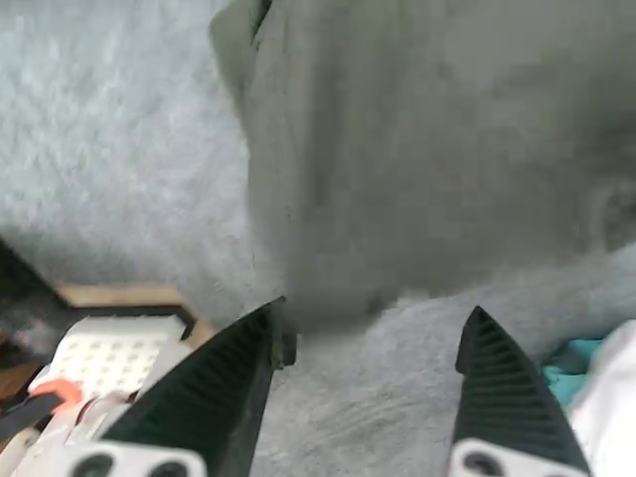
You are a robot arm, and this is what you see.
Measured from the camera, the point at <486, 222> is 0.22 m away.
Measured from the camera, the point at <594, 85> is 0.19 m away.
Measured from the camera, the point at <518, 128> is 0.20 m away.
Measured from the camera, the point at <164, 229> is 0.22 m away.
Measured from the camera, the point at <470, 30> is 0.18 m away.
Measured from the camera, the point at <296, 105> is 0.19 m away.
